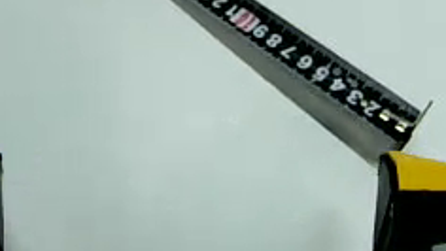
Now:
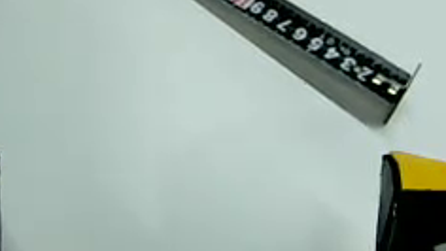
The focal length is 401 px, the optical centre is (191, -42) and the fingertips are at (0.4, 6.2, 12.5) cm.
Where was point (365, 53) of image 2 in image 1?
[373, 86]
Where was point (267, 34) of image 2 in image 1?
[269, 61]
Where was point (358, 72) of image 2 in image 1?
[364, 106]
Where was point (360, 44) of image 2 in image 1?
[367, 76]
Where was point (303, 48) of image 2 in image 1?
[307, 77]
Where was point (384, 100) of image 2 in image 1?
[391, 138]
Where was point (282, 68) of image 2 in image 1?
[283, 96]
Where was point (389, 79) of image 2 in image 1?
[397, 115]
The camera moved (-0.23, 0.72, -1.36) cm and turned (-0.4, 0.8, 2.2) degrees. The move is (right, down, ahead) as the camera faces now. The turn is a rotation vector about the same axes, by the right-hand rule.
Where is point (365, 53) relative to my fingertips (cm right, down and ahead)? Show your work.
Match in image 1: (373, 86)
Lens distortion: too large to triangulate
Depth by eye ≈ 17.8 cm
Right of the camera ≈ 8.5 cm
Down from the camera ≈ 4.7 cm
Offset = (right, down, depth) - fingertips = (8.5, 4.7, 17.8) - (0.4, 6.2, 12.5) = (8.1, -1.5, 5.3) cm
Between the fingers? no
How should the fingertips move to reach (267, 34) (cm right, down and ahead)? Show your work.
Match in image 1: (269, 61)
Lens distortion: small
Without the rotation = (269, 61) rotated by (0.4, -0.8, -2.2) degrees = (267, 55)
Parallax in y = 55 - 34 = 21 px
Pixels from centre = 55 - (-42) = 97 px
Depth = (focal length × move down - pixels from centre × move ahead) / parallax = (401 × 0.72 - 97 × (-1.36)) / 21 = (288.72 - (-131.92)) / 21 = 420.64 / 21 = 20.0 cm
Right of the camera ≈ 3.9 cm
Down from the camera ≈ 3.9 cm
Offset = (right, down, depth) - fingertips = (3.9, 3.9, 20.0) - (0.4, 6.2, 12.5) = (3.5, -2.3, 7.5) cm
Between the fingers? no
